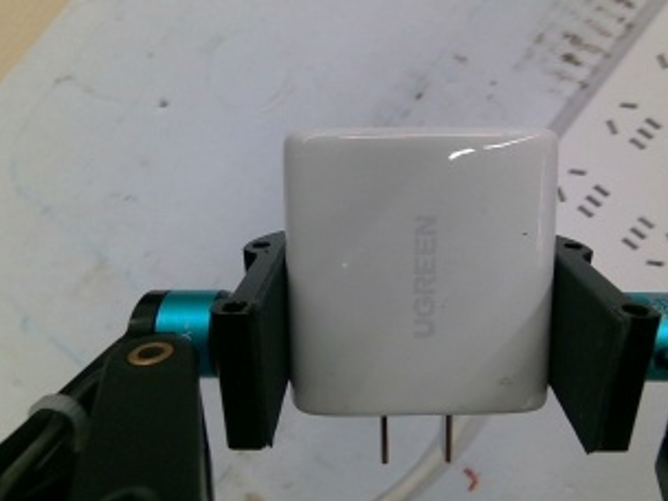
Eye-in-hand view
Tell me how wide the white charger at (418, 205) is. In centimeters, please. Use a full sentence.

Side to side, the width of the white charger at (418, 205) is about 5.0 cm.

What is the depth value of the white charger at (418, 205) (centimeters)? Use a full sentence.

Along the camera's viewing axis, the white charger at (418, 205) is 8.9 cm out.

